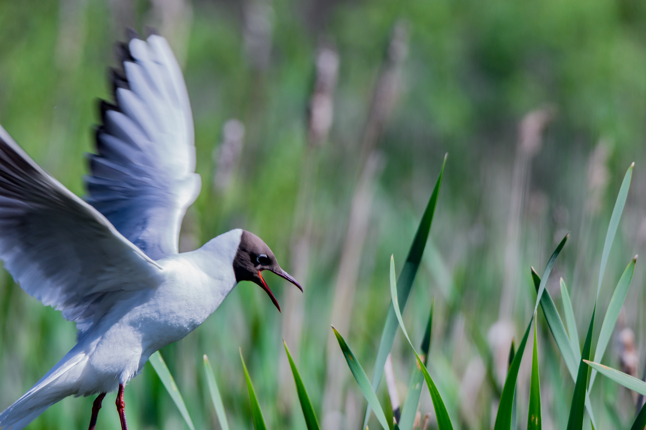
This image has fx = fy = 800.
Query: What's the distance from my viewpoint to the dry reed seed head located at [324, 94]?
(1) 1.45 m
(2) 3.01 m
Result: (1) 1.45 m
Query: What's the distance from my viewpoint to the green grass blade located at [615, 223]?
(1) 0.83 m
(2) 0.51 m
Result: (1) 0.83 m
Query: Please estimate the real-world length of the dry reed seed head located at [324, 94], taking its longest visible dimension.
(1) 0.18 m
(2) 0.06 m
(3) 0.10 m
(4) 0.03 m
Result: (1) 0.18 m
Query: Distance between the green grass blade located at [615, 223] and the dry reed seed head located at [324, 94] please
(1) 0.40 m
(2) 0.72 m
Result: (2) 0.72 m
